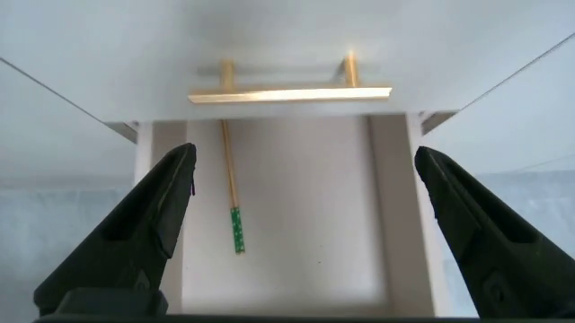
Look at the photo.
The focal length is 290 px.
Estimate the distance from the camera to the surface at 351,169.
Approx. 19.8 inches
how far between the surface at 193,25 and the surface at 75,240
Approx. 34.3 inches
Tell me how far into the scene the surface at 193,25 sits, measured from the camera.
Approx. 7.3 inches
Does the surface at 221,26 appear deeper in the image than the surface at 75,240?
No
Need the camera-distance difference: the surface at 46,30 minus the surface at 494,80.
Approx. -4.4 inches
